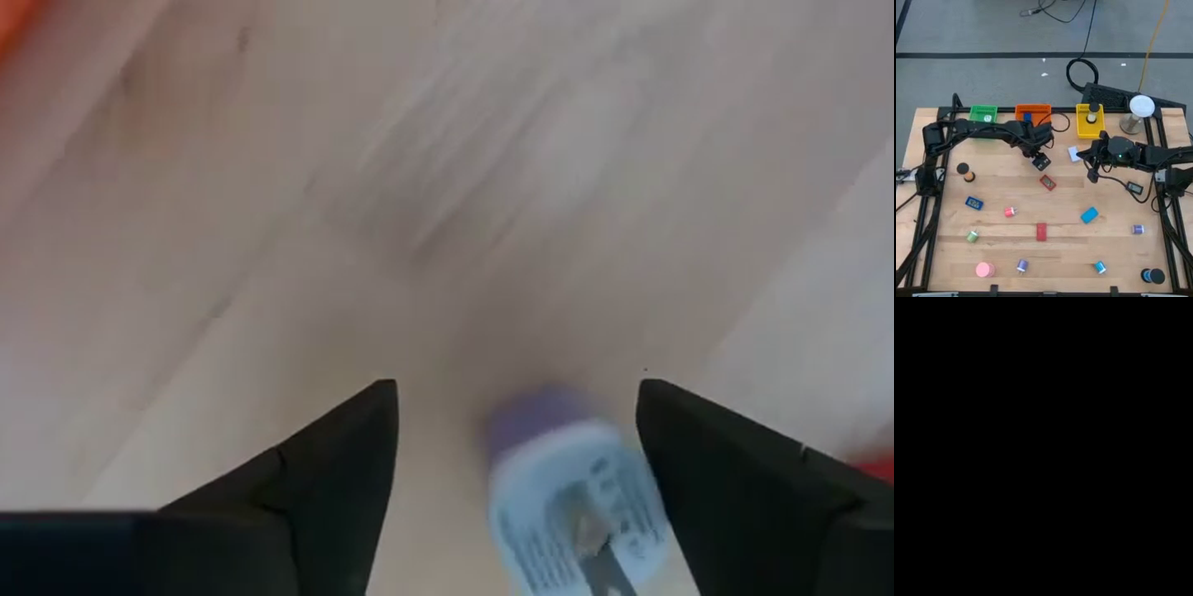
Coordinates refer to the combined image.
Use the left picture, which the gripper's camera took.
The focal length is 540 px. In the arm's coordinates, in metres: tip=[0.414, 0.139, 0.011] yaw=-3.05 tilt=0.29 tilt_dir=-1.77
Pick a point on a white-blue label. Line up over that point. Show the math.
White-blue label: at (569, 503)
Where the gripper would land: (507, 385)
Gap right in the image ~ 0.014 m
Gap up in the image ~ -0.027 m
Image right, in the arm's axes = (cos(yaw), sin(yaw)) = (cos(-3.05), sin(-3.05)) = (-0.996, -0.091)
Image up, in the arm's axes = (-sin(yaw), cos(yaw)) = (0.091, -0.996)
Move = gap right * image right + gap up * image up = 0.014 * (-0.996, -0.091) + (-0.027) * (0.091, -0.996) = (-0.016, 0.026) m
Goal = tip + move = (0.414, 0.139) + (-0.016, 0.026) = (0.398, 0.165) m
Distance to move = sqrt((-0.016)**2 + 0.026**2) = 0.031 m
Lined up already (within 0.02 m)? 0.031 >= 0.02, so no
